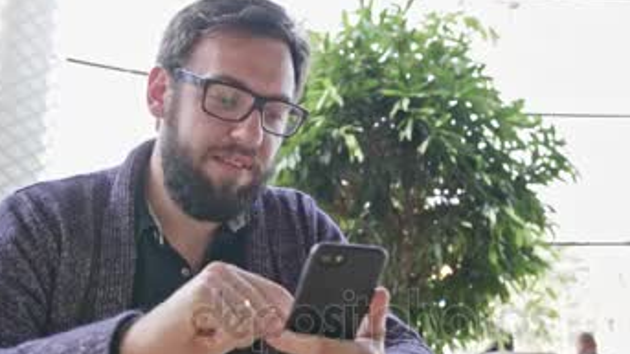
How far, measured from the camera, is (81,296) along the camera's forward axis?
135cm

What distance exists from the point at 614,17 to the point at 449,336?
5.31 meters

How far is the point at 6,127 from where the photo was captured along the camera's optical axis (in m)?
4.54

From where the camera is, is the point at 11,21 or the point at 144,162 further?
the point at 11,21

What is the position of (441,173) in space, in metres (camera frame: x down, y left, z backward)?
(-0.01, -0.44, -2.81)

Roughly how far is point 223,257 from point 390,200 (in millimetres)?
1323

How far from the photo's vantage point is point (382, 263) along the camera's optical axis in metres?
1.05

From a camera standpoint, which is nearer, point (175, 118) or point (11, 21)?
point (175, 118)

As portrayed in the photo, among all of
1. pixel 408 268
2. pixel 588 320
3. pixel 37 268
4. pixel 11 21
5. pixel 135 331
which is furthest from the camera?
pixel 588 320

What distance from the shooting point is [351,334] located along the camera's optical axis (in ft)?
3.59

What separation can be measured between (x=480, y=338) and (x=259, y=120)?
181cm

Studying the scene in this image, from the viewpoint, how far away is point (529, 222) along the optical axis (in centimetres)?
295

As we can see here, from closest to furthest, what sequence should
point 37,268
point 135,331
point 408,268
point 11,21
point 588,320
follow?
point 135,331
point 37,268
point 408,268
point 11,21
point 588,320

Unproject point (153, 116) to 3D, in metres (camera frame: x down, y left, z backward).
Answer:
(-0.12, 0.33, -1.72)

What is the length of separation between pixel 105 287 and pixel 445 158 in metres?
1.66

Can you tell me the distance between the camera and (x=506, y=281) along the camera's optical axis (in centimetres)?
291

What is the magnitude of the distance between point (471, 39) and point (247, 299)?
2.55 metres

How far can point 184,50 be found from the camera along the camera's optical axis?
5.00ft

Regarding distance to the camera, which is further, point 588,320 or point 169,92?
point 588,320

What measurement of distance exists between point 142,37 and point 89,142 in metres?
0.94

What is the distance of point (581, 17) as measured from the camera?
7282mm

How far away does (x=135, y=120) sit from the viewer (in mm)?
5833

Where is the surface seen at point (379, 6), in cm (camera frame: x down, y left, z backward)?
(-68, -26, -326)
